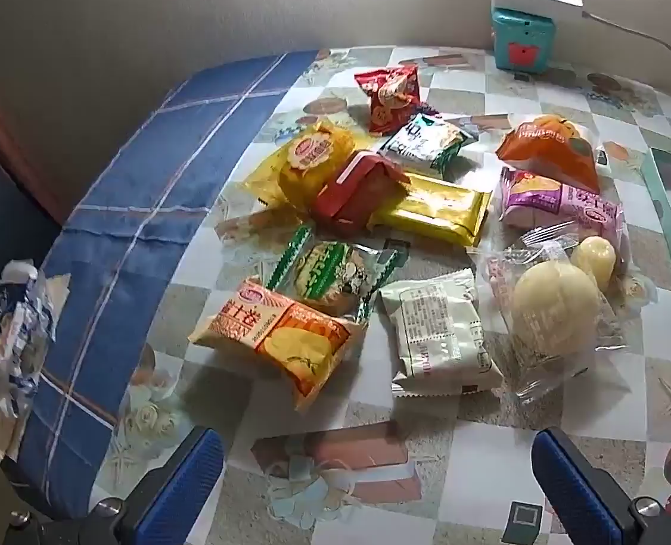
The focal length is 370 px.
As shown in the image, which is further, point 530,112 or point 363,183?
point 530,112

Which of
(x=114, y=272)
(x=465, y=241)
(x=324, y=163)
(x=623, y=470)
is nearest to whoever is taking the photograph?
(x=623, y=470)

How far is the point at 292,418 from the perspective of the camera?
8.58 inches

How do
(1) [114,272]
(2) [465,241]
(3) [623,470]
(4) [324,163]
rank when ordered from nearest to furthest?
(3) [623,470]
(2) [465,241]
(4) [324,163]
(1) [114,272]

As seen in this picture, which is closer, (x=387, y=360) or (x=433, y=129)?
(x=387, y=360)

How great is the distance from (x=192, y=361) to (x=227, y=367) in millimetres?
33

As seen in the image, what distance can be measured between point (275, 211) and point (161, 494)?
0.277 metres

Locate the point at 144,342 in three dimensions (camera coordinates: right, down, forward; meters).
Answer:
(-0.165, 0.054, 0.279)

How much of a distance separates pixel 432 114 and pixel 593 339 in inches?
10.63

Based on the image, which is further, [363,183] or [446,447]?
[363,183]

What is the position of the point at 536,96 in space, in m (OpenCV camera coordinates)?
(0.236, -0.227, 0.364)

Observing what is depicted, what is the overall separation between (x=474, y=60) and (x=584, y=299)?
1.367 feet

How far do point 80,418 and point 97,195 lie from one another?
0.334 meters

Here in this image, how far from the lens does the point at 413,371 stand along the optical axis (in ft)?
0.649

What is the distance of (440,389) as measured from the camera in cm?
19.7

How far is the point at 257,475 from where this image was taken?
199 mm

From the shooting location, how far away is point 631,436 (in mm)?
157

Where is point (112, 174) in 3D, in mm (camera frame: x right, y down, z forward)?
(-342, -160, 472)

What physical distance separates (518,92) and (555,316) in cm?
33.1

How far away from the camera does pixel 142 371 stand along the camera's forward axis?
10.40 inches

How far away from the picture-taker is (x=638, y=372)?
0.178m

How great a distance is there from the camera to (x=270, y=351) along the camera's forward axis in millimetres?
203

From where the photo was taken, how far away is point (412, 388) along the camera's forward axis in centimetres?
19.9
